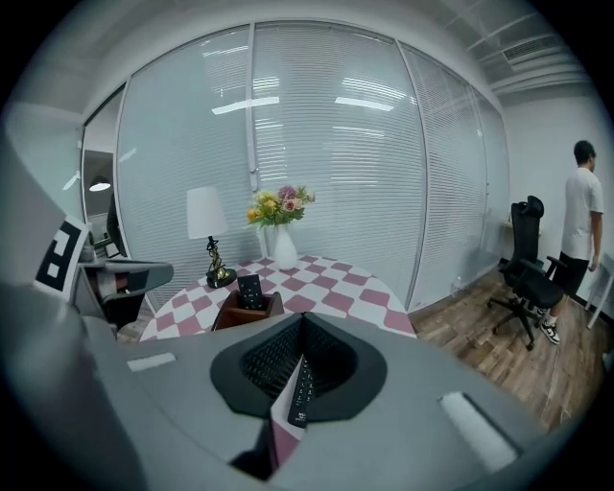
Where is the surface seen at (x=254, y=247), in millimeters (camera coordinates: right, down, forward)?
(-281, 22, 768)

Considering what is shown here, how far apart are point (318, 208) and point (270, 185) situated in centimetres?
28.1

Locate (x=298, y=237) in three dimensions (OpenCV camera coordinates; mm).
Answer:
(-39, -36, 788)

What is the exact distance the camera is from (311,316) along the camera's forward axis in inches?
3.77

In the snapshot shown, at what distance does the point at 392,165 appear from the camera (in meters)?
0.724

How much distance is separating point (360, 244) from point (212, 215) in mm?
771

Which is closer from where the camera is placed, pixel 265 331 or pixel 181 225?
pixel 265 331

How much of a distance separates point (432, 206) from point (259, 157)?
1.153 m

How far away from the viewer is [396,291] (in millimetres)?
1011

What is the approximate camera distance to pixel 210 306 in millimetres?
402

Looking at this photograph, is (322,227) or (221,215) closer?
(221,215)

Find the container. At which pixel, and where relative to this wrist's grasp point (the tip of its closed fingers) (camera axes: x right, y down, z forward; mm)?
[231, 312], offset (-132, 75, 133)

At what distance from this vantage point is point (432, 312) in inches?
40.59

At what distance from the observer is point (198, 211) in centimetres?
42.1

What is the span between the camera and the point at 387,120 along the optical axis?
0.638 m

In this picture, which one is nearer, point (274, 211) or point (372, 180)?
point (274, 211)

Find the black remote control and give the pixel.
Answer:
(302,394)

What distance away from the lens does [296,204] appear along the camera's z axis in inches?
18.92

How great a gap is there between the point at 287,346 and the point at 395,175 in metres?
0.988
